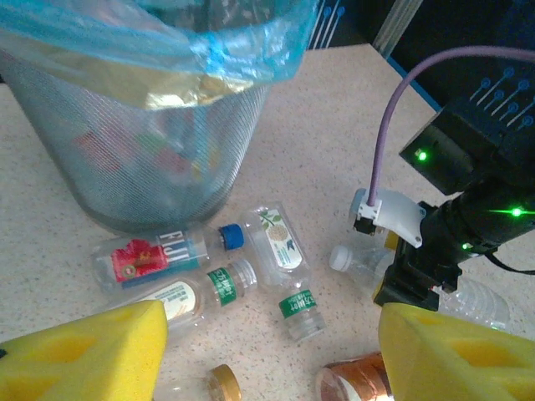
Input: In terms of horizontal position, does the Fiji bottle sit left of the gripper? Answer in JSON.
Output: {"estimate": true}
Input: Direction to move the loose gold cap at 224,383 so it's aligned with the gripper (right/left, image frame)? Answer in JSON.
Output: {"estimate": "right"}
